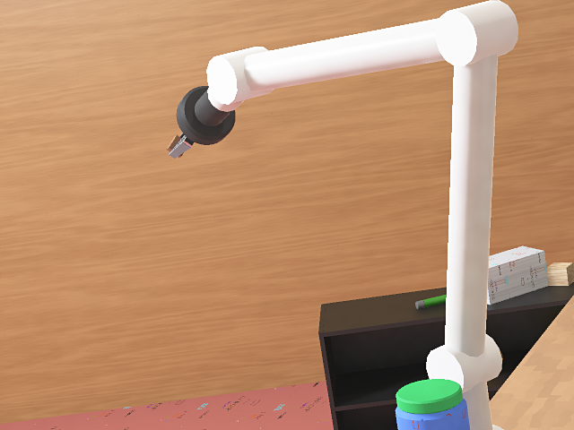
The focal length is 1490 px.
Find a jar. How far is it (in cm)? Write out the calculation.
Pixel: (431, 406)
Edges: (397, 404), (466, 404)
Apparent size = 466 − 397 = 69 px
True size ≈ 7.6 cm
Distance from the camera = focal length × true size ÷ apparent size = 1490 × 7.6 ÷ 69 = 164.1 cm
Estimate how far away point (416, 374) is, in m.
2.911
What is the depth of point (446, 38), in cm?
159.9
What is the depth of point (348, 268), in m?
4.708
